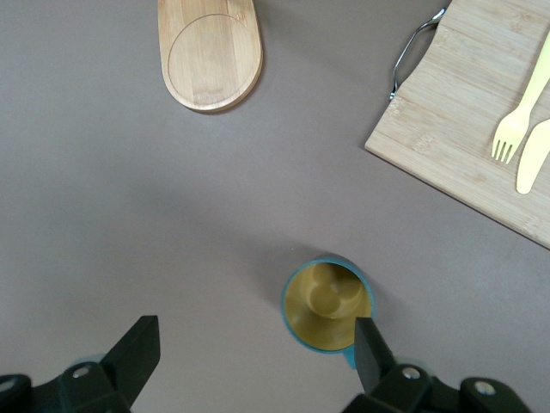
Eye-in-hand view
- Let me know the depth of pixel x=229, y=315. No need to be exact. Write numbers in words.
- forty-one centimetres
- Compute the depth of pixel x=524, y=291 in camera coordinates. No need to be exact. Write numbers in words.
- thirty-four centimetres
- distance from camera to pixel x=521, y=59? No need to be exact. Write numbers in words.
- thirty-four centimetres
